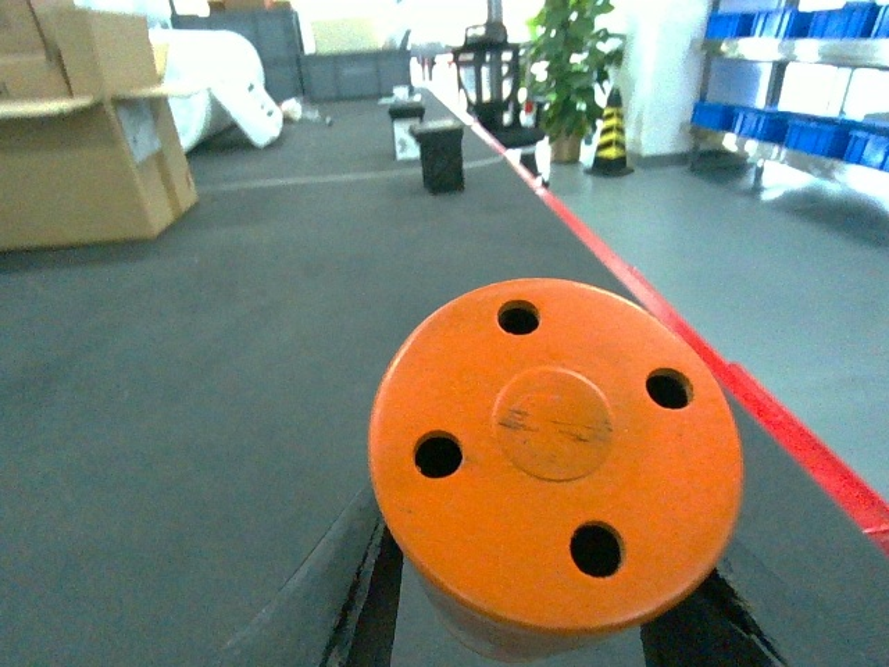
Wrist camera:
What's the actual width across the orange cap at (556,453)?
4.3 cm.
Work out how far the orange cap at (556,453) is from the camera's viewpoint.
6.4 cm.
